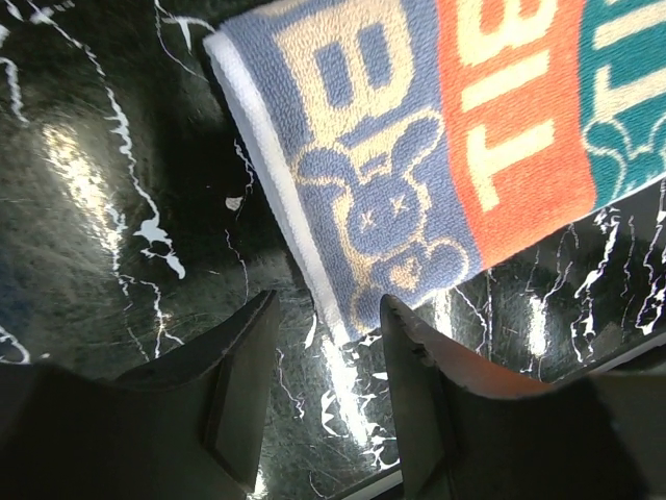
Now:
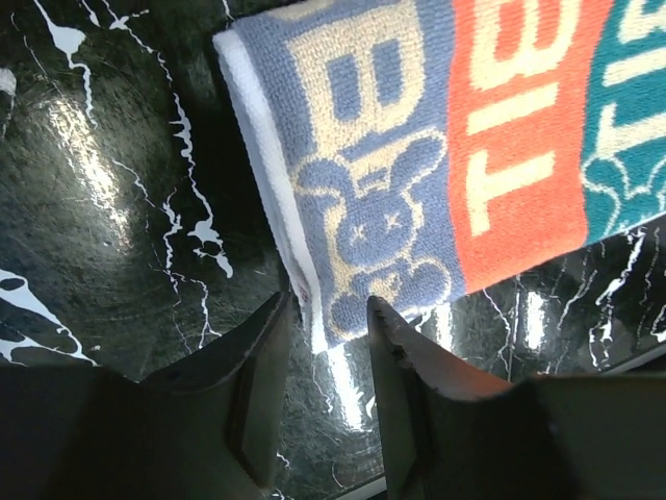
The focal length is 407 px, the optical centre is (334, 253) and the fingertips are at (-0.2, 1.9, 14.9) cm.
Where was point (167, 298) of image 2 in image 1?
[117, 301]
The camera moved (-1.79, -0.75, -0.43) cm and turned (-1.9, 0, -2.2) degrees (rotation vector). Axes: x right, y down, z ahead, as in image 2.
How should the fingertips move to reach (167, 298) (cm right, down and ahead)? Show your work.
Match in image 1: (117, 301)
Lens distortion: small
Corrected for the turn = (117, 301) rotated by (1.9, 0, 2.2) degrees = (116, 279)
Shift in x = 116 − 167 = -51 px
Pixels from centre = 116 − 334 = -218 px
Depth = (focal length × move right − pixels from centre × move ahead) ÷ shift = (407 × (-1.79) − (-218) × (-0.43)) ÷ (-51) = (-728.53 − 93.74) ÷ (-51) = -822.27 ÷ (-51) = 16.1 cm
Right of the camera = (x − centre x) × depth ÷ focal length = (167 − 334) × 16.1 ÷ 407 = -6.6 cm
Down from the camera = (y − centre y) × depth ÷ focal length = (298 − 253) × 16.1 ÷ 407 = 1.8 cm
Offset = (right, down, depth) − fingertips = (-6.6, 1.8, 16.1) − (-0.2, 1.9, 14.9) = (-6.4, -0.1, 1.2) cm
Between the fingers? no
